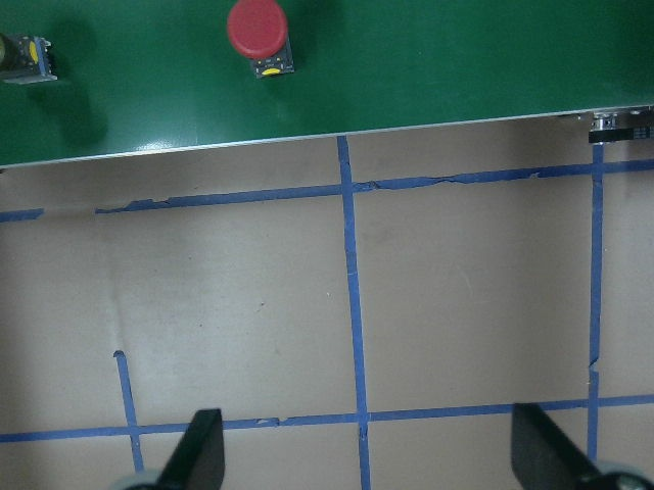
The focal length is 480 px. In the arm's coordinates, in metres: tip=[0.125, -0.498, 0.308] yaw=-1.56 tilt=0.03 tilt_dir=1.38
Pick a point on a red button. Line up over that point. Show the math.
Red button: pixel (258, 28)
Where the gripper would land: (352, 269)
Offset right in the picture: about -0.059 m
Offset up in the picture: about 0.183 m
Picture right, in the arm's axes = (cos(yaw), sin(yaw)) = (cos(-1.56), sin(-1.56)) = (0.011, -1.000)
Picture up, in the arm's axes = (-sin(yaw), cos(yaw)) = (1.000, 0.011)
Move = offset right * picture right + offset up * picture up = -0.059 * (0.011, -1.000) + 0.183 * (1.000, 0.011) = (0.182, 0.061) m
New position = tip + move = (0.125, -0.498) + (0.182, 0.061) = (0.307, -0.437) m
Length of the move = sqrt(0.182^2 + 0.061^2) = 0.192 m
Lined up to begin with (within 0.02 m)? 0.192 >= 0.02, so no
